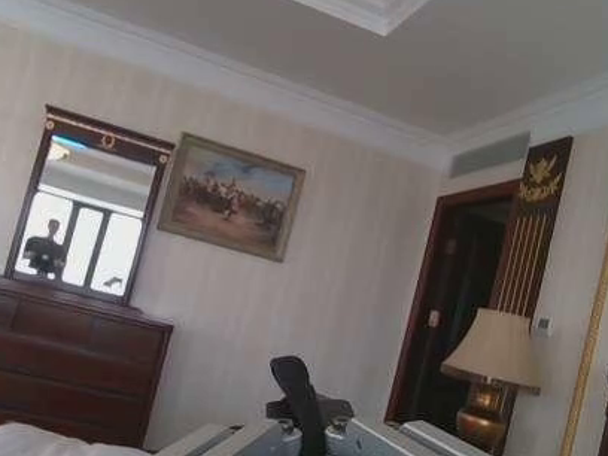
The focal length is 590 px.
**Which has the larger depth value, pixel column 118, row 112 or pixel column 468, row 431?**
pixel column 118, row 112

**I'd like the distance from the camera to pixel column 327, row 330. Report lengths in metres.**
3.81 metres

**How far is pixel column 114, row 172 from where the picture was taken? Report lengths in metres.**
3.40 metres

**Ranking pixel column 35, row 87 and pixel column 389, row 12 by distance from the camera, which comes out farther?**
pixel column 35, row 87

